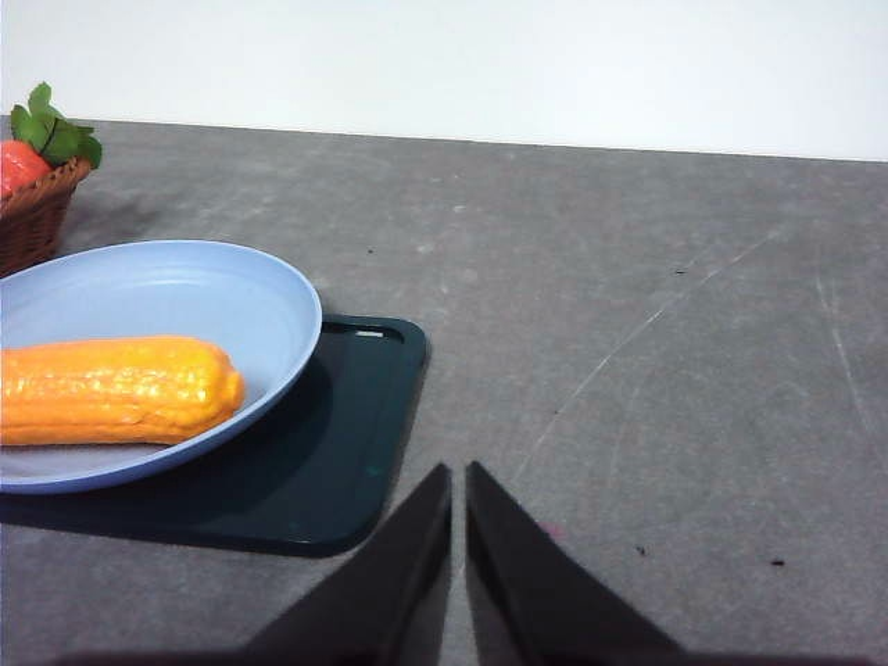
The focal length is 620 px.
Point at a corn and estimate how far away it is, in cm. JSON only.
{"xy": [118, 390], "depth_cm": 26.2}
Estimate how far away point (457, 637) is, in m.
0.22
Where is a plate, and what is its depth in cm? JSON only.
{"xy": [193, 285], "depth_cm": 38.4}
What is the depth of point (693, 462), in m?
0.29
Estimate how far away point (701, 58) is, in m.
0.61
